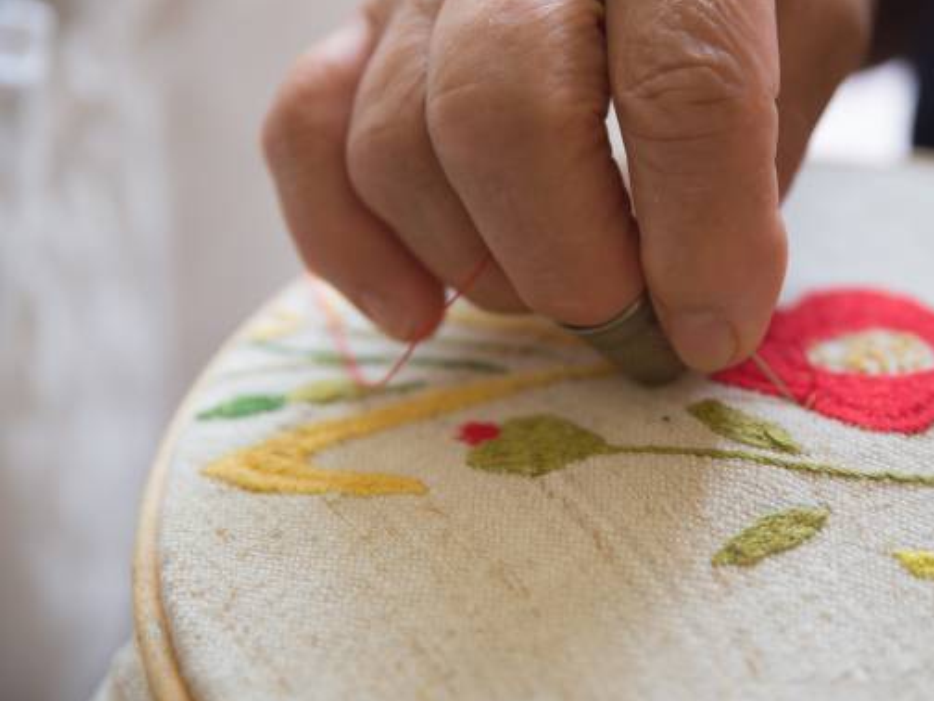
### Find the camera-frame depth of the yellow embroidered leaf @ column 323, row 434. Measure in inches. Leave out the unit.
7.8

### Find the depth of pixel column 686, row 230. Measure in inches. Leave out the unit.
7.2

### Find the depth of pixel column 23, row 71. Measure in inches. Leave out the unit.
10.5

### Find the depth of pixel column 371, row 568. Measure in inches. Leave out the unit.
6.9

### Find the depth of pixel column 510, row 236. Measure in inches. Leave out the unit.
7.3

